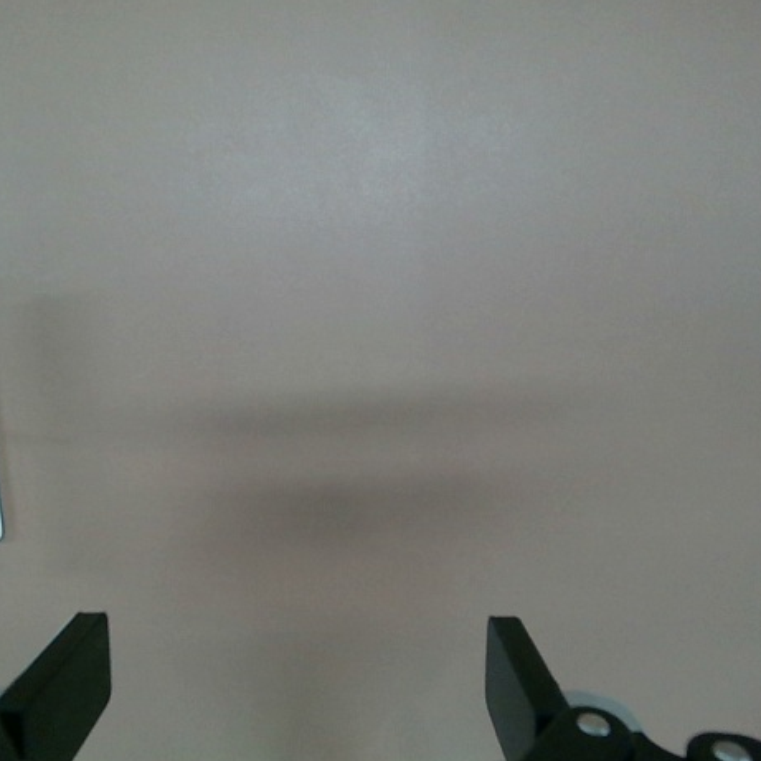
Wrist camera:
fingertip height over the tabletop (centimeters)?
The drop is 38.3 cm.

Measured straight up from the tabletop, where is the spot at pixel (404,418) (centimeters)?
It's 0.0 cm up.

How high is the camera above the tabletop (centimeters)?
It's 53.1 cm up.

